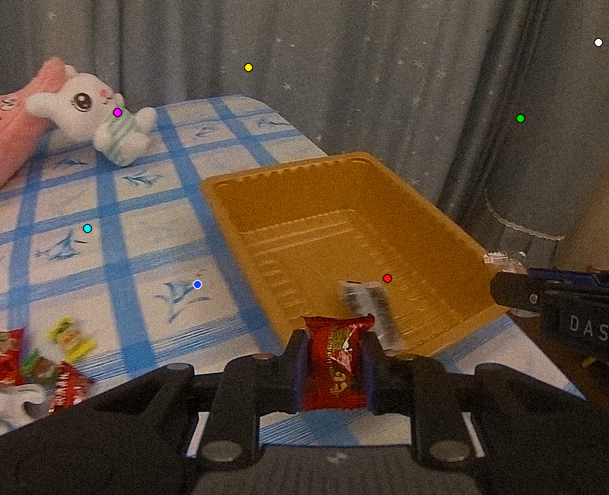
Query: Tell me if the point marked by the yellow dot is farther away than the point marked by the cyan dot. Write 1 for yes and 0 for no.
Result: 1
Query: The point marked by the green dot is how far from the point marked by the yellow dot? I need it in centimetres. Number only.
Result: 87.1
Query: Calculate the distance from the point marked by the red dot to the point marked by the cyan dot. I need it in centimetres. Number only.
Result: 35.1
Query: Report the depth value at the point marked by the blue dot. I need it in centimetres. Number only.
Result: 37.1
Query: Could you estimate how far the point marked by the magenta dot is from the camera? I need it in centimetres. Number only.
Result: 48.1
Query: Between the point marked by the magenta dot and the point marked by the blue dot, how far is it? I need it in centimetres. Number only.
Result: 29.7
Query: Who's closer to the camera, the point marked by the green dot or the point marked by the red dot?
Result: point marked by the red dot
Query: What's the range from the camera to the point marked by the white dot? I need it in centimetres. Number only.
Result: 75.1
